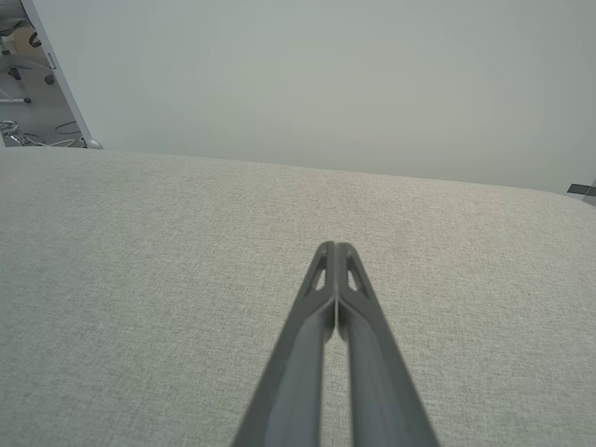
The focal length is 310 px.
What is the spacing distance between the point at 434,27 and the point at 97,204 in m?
0.55

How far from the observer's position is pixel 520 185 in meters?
0.57

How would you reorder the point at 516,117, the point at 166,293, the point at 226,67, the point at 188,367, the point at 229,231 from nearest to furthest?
the point at 188,367 → the point at 166,293 → the point at 229,231 → the point at 516,117 → the point at 226,67

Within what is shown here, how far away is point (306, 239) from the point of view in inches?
12.40

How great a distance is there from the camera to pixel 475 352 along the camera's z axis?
216mm

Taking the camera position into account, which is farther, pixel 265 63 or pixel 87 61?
pixel 87 61

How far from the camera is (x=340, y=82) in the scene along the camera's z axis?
1.841 feet

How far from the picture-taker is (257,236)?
12.65 inches

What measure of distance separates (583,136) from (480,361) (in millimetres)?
529

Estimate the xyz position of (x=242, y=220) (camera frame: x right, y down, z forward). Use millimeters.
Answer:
(-60, -2, 343)

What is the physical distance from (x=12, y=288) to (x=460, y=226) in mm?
446

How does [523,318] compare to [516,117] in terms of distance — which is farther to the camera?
[516,117]

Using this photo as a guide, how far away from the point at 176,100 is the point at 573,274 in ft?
2.49

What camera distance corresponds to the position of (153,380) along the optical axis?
21.3 cm

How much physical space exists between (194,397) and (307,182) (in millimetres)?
290

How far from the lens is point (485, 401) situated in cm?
19.0

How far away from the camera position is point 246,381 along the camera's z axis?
0.686 feet

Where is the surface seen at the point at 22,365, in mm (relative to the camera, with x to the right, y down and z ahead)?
(-197, 102, 226)

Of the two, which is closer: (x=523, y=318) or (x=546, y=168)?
(x=523, y=318)

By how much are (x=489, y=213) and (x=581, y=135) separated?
32.6 centimetres

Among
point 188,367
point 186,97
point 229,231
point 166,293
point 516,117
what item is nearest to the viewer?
point 188,367

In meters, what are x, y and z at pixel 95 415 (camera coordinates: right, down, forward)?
(-0.129, 0.123, 0.200)

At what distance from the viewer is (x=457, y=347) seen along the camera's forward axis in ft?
0.72
